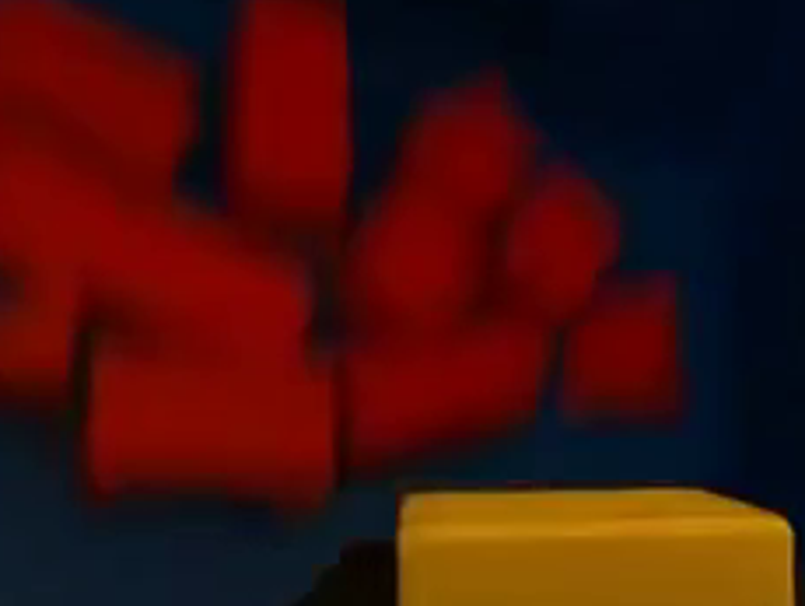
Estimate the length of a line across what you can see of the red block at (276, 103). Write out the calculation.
True span ~ 3.3 cm
Endpoints: (227, 102), (346, 106)
Span in the image = sqrt((346 - 227)**2 + (106 - 102)**2) = 119 px
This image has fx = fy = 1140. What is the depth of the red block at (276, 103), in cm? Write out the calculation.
Depth = focal length * true span / span in the image = 1140 * 3.3 / 119 = 31.6 cm
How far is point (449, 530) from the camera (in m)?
0.091
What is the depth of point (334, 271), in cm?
32.0
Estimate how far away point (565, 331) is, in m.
0.349
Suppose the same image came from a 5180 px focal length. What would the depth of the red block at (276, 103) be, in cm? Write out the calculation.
Depth = focal length * true span / span in the image = 5180 * 3.3 / 119 = 143.6 cm
